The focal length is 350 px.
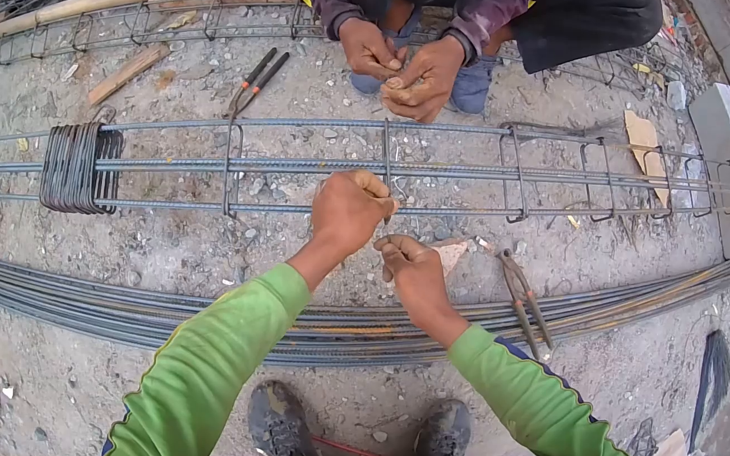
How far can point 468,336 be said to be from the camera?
0.392 meters

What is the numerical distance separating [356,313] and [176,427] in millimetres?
434

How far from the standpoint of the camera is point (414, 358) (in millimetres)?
608

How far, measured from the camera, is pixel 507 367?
1.164ft

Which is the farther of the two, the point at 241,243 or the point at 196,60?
the point at 196,60

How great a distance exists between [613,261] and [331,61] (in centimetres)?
83.6

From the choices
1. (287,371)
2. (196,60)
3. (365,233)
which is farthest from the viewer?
(196,60)

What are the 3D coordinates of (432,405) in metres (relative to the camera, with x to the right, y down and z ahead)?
(0.129, 0.337, 0.580)

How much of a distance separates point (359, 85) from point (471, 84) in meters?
0.256

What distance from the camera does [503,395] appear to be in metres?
0.352

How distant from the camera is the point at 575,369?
60.8 centimetres

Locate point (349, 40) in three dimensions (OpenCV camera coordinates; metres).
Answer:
(-0.020, -0.276, 0.455)

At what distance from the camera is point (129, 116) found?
2.119 feet

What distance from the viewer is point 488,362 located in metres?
0.367

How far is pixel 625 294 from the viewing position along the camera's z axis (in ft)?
2.106

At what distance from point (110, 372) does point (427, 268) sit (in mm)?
642

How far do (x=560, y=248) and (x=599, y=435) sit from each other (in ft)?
1.635

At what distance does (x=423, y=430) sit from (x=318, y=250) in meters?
0.412

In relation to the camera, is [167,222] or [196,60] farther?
[196,60]

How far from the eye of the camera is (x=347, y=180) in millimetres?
381

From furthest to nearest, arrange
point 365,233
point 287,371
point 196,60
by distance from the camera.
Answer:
point 196,60 > point 287,371 > point 365,233

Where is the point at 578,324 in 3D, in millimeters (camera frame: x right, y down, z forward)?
(469, 224, 633)
